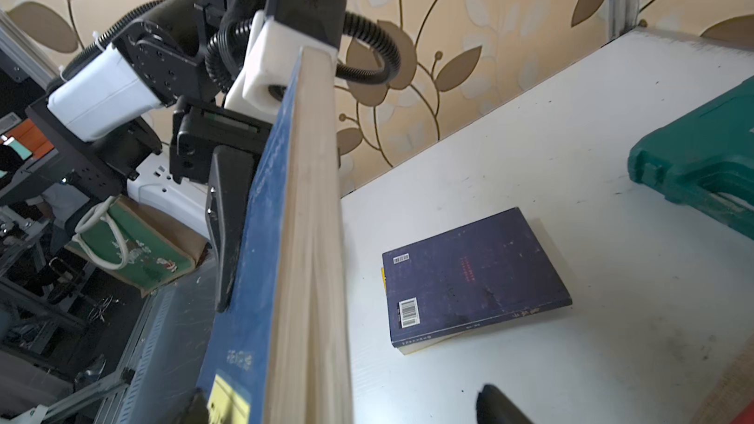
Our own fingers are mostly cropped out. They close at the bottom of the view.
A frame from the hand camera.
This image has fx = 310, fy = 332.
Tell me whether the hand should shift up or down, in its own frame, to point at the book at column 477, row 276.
Down.
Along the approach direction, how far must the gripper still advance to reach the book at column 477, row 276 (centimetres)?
Approx. 27.6 centimetres.
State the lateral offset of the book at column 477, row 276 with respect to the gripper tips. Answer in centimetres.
Right by 18.2 centimetres.
